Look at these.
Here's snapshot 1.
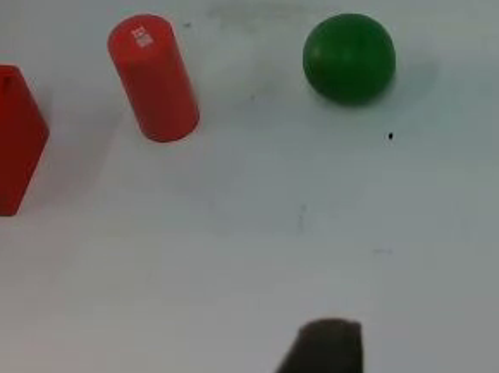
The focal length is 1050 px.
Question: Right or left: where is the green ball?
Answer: right

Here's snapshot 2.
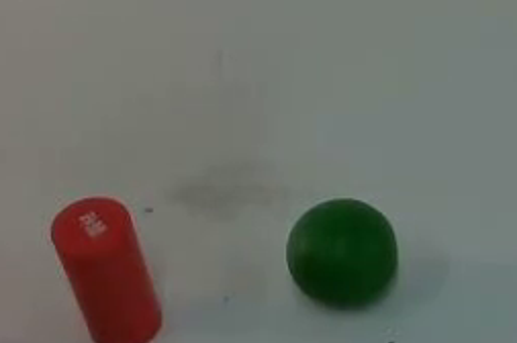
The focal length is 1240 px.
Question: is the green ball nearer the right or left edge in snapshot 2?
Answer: right

